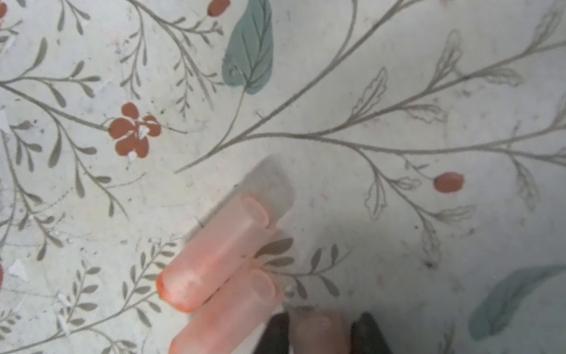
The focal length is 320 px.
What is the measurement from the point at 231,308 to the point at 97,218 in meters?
0.059

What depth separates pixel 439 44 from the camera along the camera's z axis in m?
0.083

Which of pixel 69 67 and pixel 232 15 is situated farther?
pixel 69 67

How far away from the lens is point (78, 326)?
130mm

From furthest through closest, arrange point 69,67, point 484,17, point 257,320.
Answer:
point 69,67
point 257,320
point 484,17

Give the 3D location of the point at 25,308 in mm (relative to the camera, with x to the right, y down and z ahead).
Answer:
(-94, 45, 137)

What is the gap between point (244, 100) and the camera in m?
0.103

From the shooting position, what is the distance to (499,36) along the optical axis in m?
0.078

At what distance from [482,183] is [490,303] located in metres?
0.031

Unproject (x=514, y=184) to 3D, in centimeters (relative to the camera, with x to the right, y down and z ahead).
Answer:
(6.3, 0.2, 8.0)

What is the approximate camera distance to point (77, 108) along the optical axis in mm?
123

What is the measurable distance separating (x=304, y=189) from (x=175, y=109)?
5.0cm

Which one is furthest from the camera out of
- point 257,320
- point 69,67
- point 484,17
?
point 69,67

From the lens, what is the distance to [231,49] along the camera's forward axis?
103 millimetres

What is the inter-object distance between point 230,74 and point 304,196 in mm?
43

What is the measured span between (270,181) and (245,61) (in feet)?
0.119

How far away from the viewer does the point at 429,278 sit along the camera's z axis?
0.294 ft

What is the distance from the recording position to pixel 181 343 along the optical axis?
0.350ft

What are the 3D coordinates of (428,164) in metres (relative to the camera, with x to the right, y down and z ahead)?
(0.041, -0.003, 0.087)

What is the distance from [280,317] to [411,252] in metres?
0.041

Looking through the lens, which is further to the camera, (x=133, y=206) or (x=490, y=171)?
(x=133, y=206)

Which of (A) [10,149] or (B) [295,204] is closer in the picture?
(B) [295,204]

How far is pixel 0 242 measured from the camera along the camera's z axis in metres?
0.138
